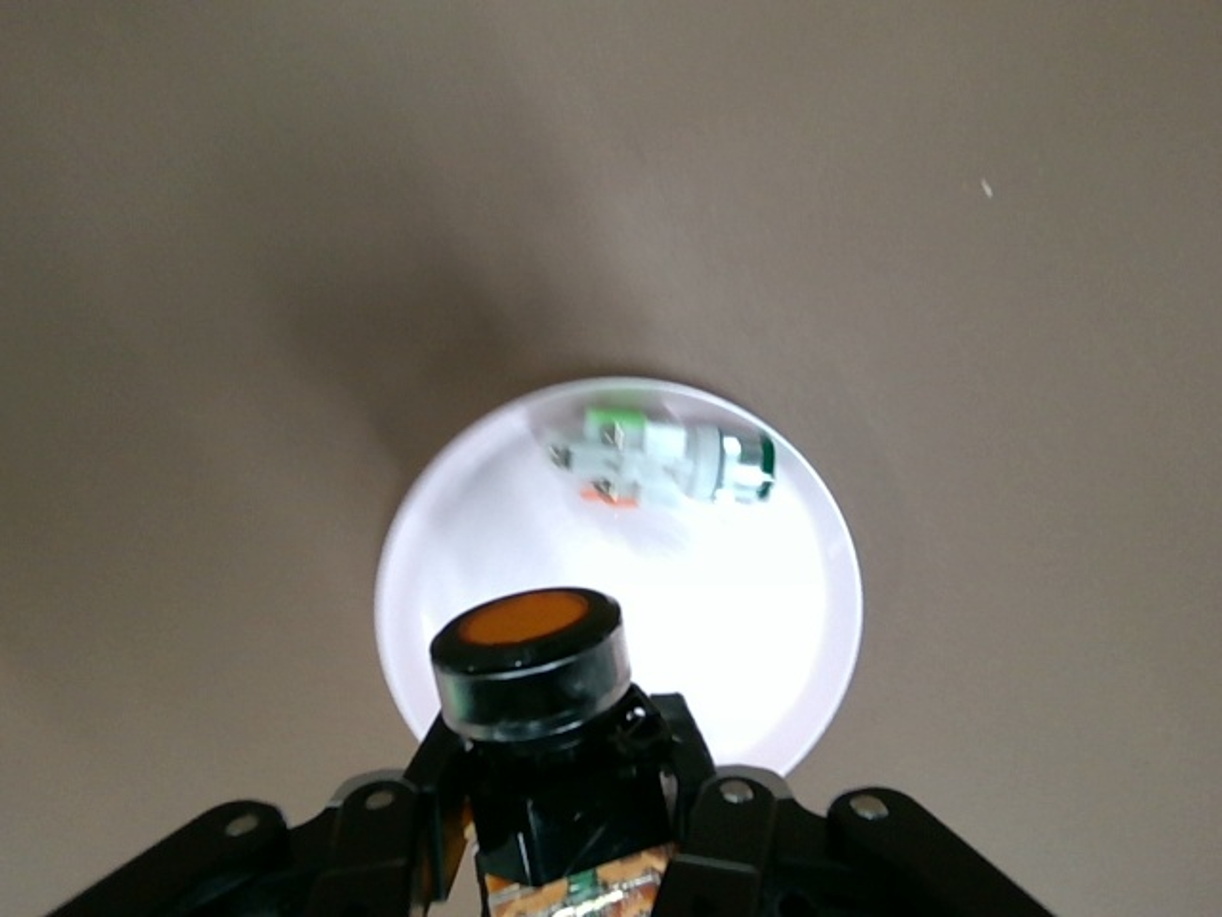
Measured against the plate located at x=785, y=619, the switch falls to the left in the image.
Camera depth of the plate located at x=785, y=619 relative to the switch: farther.
